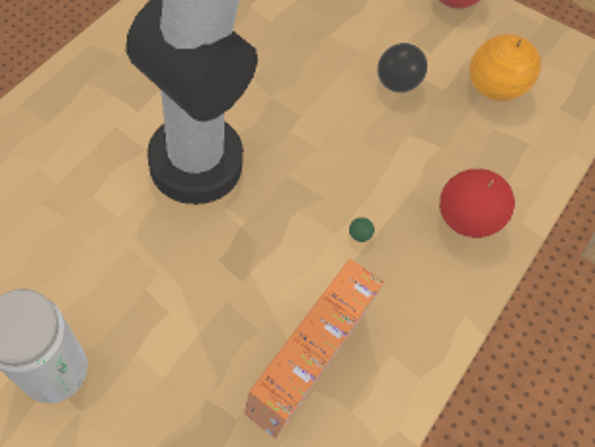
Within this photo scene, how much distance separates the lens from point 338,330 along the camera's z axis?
57.6 centimetres

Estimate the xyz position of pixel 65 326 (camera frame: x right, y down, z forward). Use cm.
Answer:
(-20.2, 9.0, 52.1)

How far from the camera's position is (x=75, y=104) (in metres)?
0.775

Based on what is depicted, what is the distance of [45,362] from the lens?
1.637 ft

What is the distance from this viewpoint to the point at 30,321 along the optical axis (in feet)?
1.619

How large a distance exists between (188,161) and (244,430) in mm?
291

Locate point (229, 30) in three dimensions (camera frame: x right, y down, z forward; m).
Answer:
(-0.062, -0.171, 0.550)

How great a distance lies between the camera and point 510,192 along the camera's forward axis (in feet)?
2.322

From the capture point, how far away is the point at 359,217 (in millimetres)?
718

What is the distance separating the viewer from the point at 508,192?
2.315ft

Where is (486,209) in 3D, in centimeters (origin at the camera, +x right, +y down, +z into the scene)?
(19.5, -1.5, 69.4)

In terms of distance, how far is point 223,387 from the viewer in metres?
0.630

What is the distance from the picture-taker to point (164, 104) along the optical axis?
2.043ft
